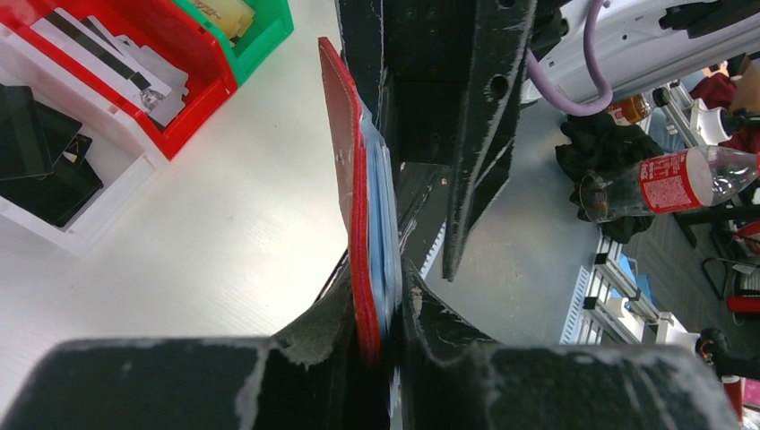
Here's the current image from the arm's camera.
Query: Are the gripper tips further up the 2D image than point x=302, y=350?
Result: yep
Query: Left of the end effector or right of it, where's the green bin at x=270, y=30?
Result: left
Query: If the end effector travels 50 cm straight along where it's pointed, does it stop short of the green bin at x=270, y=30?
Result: nope
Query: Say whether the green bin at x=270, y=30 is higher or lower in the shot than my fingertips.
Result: higher
